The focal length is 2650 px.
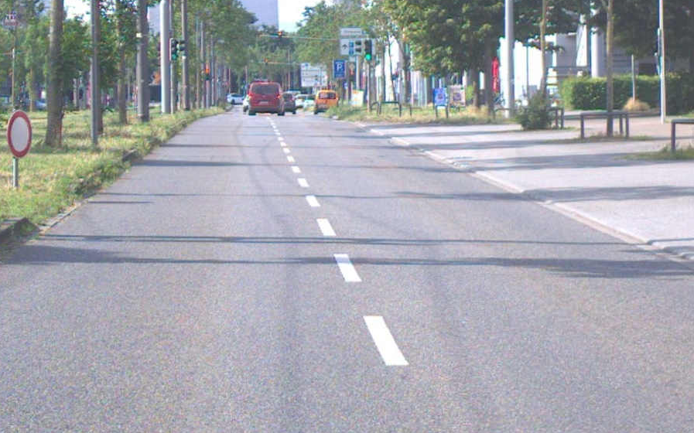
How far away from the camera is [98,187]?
1289 inches

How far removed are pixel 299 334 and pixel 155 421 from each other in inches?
157

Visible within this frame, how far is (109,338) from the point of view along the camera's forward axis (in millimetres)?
15117

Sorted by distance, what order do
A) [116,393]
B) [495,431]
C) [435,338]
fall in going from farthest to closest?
[435,338]
[116,393]
[495,431]

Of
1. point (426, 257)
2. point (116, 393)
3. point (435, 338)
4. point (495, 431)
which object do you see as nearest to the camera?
point (495, 431)

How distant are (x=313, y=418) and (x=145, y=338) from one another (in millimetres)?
3530

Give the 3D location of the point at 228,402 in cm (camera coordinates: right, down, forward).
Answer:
(-55, 85, 1230)

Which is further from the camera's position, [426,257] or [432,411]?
[426,257]

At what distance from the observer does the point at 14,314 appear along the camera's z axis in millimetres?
16554

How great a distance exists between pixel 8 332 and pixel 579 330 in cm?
342

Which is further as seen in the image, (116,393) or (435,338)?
(435,338)

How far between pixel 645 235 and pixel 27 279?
8.29 meters

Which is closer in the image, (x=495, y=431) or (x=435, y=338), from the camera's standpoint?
(x=495, y=431)

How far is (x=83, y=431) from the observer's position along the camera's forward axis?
11178 millimetres

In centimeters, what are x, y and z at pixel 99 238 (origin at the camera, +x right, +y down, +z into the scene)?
(-224, 20, 2392)

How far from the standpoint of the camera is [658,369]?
14.1m

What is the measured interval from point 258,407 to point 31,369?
1.96 m

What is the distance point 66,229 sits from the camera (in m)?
25.0

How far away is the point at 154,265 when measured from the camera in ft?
67.0

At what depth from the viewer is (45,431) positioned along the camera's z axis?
36.7 feet

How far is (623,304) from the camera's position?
17.9 meters

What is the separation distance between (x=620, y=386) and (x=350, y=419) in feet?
6.57

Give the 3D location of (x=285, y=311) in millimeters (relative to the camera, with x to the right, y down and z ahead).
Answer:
(-389, 602, 16965)
